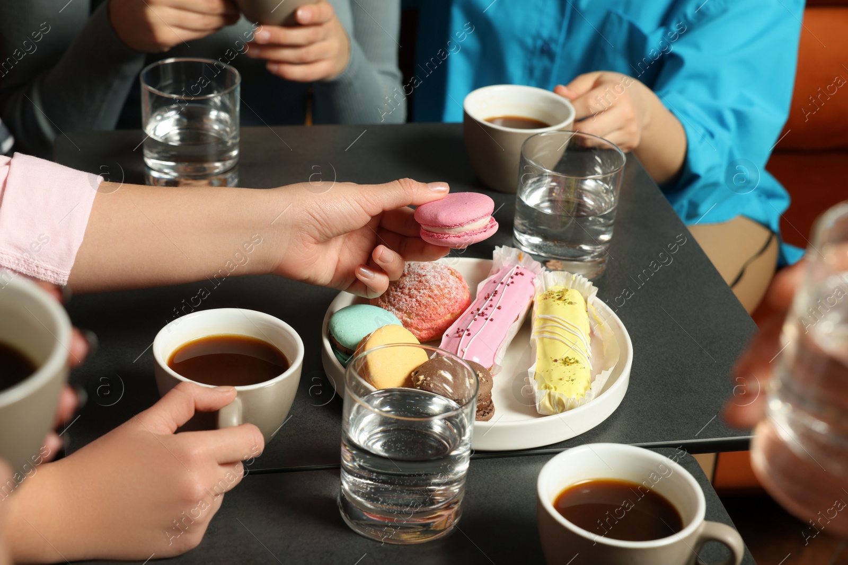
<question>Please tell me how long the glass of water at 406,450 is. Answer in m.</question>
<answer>0.106 m.</answer>
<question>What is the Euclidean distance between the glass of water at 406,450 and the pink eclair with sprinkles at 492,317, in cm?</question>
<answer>16.1 cm.</answer>
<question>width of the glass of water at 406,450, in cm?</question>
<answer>6.7 cm.</answer>
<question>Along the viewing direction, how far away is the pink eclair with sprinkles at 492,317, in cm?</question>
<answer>73.0 cm.</answer>
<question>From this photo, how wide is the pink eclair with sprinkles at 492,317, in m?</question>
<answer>0.034 m.</answer>
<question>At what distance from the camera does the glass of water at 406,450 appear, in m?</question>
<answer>0.594 m.</answer>
